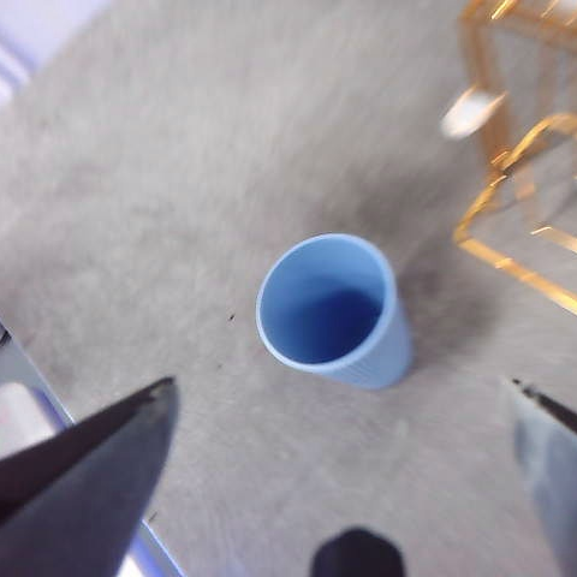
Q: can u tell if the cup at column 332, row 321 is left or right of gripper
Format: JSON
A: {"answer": "left"}
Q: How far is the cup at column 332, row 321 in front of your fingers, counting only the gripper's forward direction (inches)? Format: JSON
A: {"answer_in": 8.9}
